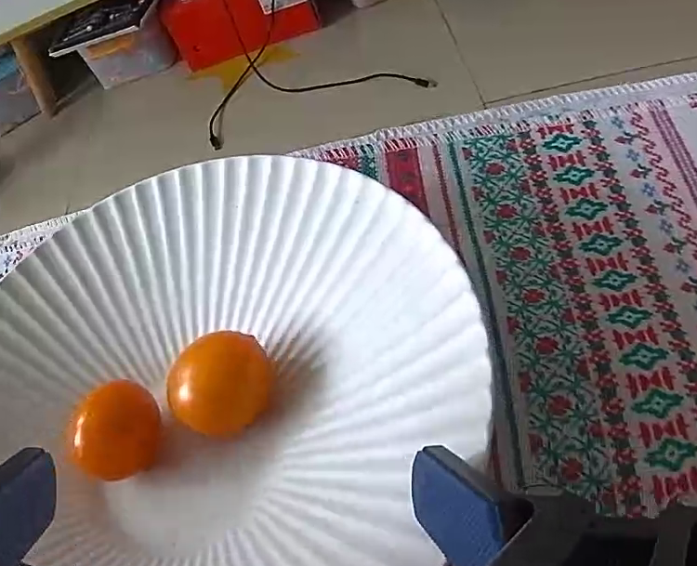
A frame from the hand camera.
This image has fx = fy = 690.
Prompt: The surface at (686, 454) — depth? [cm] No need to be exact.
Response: 19 cm.

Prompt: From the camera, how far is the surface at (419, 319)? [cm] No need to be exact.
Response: 20 cm.

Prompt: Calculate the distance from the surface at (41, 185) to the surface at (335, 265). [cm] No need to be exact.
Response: 91 cm.

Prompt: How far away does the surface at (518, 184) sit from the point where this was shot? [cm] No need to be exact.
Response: 27 cm.

